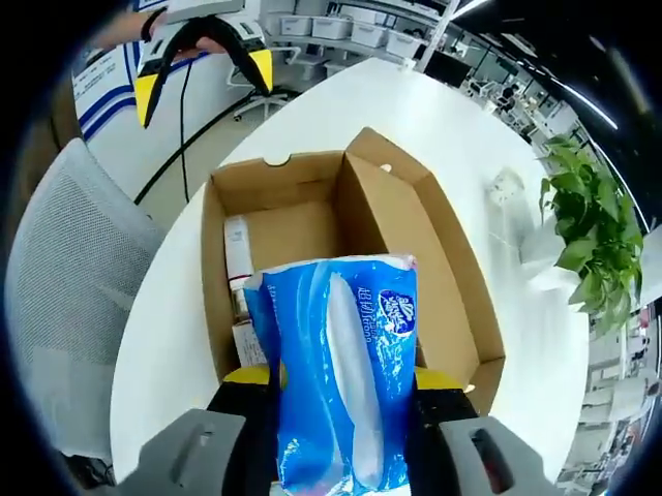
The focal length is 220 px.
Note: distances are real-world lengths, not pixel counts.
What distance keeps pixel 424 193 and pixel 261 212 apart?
9.37 inches

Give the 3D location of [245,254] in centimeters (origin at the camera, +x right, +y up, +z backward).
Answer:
(-10.3, 1.3, -21.7)

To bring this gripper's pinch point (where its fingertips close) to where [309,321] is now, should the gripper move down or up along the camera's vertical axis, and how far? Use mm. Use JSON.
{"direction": "up", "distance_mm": 34}

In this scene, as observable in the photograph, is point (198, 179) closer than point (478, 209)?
No

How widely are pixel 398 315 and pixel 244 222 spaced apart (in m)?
0.211

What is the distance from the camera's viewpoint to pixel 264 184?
22.3cm

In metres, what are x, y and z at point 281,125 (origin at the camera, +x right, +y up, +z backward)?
(-0.120, 0.280, -0.355)

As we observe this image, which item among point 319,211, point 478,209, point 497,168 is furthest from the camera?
point 497,168

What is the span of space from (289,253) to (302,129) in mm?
272

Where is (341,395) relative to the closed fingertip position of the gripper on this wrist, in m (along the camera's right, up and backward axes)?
(-0.012, 0.005, 0.052)

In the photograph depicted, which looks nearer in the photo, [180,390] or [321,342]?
[321,342]

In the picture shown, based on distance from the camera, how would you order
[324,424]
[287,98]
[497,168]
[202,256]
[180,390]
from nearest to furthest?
[324,424], [202,256], [180,390], [497,168], [287,98]

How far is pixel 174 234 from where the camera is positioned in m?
0.234

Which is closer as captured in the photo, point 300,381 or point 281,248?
point 300,381

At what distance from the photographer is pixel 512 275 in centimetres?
33.7

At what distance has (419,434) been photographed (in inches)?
2.30

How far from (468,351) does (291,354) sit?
233 millimetres

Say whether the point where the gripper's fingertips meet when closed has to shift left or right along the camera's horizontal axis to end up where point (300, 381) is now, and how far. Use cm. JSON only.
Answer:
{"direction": "left", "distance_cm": 2.8}

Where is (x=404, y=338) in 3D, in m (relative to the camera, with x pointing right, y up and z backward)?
(0.026, -0.030, -0.086)

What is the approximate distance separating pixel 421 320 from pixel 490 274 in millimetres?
247

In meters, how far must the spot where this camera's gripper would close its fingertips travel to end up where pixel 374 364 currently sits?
0.049

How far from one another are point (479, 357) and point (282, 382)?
0.276 m

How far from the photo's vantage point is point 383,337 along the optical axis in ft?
0.280

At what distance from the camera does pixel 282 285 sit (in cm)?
9.1

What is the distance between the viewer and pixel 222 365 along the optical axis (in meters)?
0.129

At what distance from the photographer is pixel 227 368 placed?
13.5cm

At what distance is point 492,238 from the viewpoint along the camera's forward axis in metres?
0.358
